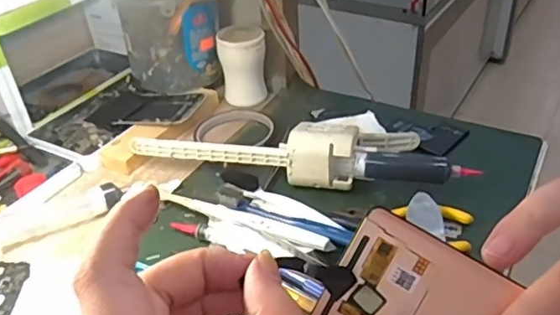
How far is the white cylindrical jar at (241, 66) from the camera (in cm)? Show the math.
Edges: (239, 25), (243, 107)
True span: about 9.6 cm
Apparent span = sqrt((243 - 239)^2 + (107 - 25)^2) = 82 px
Focal length: about 550 px
Distance from the camera = focal length * true span / apparent span = 550 * 9.6 / 82 = 64.4 cm
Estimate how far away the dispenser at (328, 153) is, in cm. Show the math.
Edges: (138, 138), (481, 171)
True span: about 32.8 cm
Apparent span = sqrt((481 - 138)^2 + (171 - 138)^2) = 345 px
Distance from the camera = focal length * true span / apparent span = 550 * 32.8 / 345 = 52.3 cm
